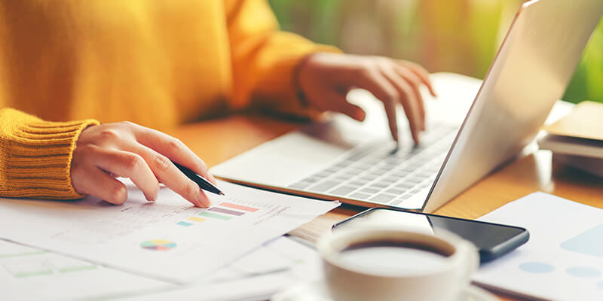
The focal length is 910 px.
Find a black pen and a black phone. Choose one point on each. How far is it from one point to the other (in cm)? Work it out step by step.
Black pen: pixel (199, 180), depth ≈ 72.6 cm
Black phone: pixel (431, 224), depth ≈ 66.6 cm
Gap across the image ≈ 18.0 cm
Depth gap = 72.6 - 66.6 = 6.0 cm
Distance = √(gap across the image² + depth gap²) = √(18.0² + 6.0²) = 19.0 cm
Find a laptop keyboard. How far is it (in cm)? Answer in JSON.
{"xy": [384, 170], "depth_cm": 83.1}
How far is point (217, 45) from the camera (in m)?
1.17
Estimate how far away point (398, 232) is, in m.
0.54
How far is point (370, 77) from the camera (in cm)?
98.7
